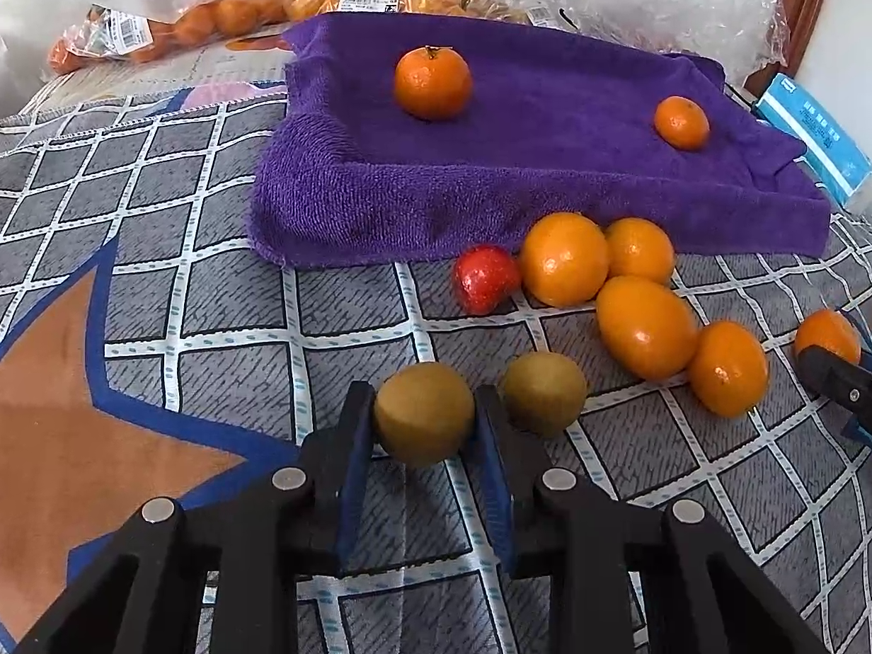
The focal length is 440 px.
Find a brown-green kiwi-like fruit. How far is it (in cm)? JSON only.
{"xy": [422, 410], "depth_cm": 10.2}
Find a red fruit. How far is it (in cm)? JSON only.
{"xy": [485, 272], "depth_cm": 13.9}
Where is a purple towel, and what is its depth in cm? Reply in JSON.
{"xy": [356, 183], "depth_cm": 13.3}
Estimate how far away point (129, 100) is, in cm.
22.6
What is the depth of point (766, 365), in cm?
11.9
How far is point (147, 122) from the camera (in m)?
0.209
